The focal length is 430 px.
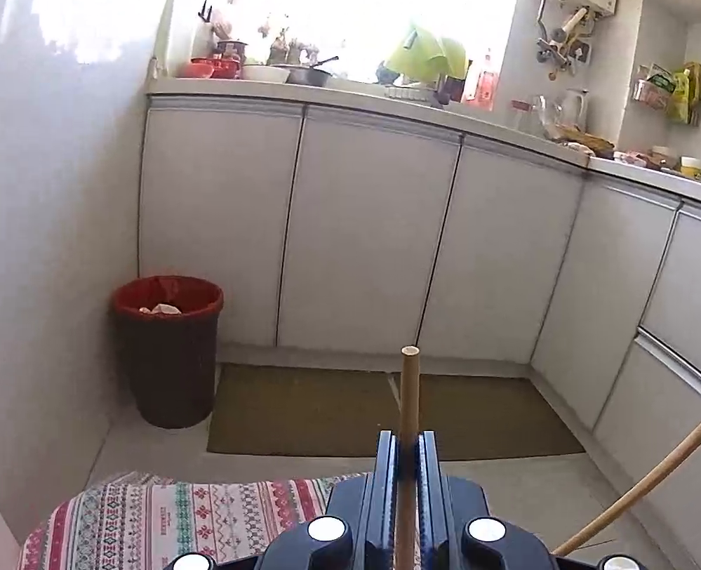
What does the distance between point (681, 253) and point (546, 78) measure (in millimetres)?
1090

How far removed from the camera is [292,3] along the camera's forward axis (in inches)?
55.72

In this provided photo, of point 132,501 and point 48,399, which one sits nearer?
point 132,501

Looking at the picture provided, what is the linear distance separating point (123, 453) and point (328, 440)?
49.1 centimetres

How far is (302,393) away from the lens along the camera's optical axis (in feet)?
3.77

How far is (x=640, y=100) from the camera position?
1.21m

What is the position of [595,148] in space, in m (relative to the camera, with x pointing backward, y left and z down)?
(-1.222, -0.786, -0.480)

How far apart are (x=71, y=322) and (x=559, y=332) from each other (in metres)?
1.25

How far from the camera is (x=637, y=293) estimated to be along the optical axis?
870 millimetres

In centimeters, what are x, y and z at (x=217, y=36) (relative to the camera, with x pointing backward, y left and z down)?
(-134.2, 50.5, -90.9)

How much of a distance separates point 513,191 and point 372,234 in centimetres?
40.5

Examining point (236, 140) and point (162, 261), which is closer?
point (236, 140)

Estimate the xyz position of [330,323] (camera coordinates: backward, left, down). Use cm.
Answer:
(-119.7, 5.5, 10.7)

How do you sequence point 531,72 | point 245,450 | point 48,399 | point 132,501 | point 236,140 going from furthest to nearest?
point 531,72 → point 236,140 → point 245,450 → point 48,399 → point 132,501

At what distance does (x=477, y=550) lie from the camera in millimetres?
67

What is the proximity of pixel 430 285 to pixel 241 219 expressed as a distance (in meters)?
0.54

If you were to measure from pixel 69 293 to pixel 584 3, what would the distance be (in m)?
1.93

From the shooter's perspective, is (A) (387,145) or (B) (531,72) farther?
(B) (531,72)

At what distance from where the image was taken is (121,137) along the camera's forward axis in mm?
817

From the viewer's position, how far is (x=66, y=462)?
0.62 meters

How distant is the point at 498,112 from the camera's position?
1541mm

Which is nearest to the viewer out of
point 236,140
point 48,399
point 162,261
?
point 48,399

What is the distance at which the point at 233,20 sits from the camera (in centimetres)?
132.7
